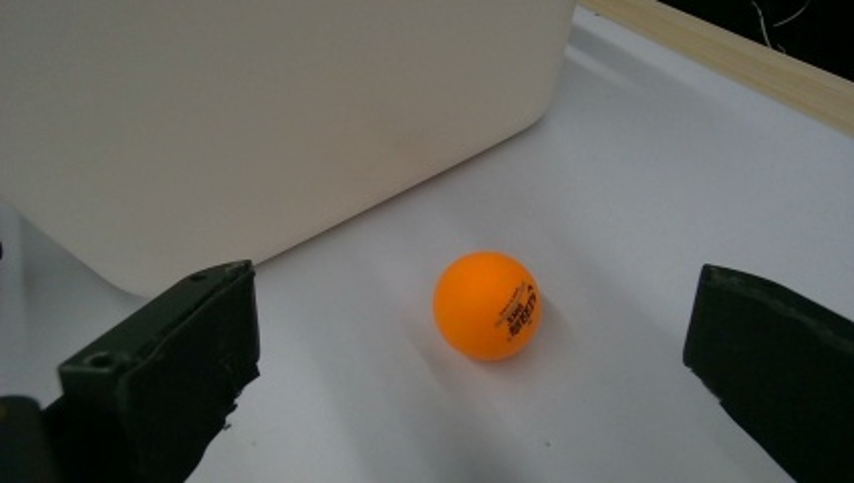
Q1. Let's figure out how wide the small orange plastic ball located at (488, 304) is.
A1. I'd put it at 1.5 inches.

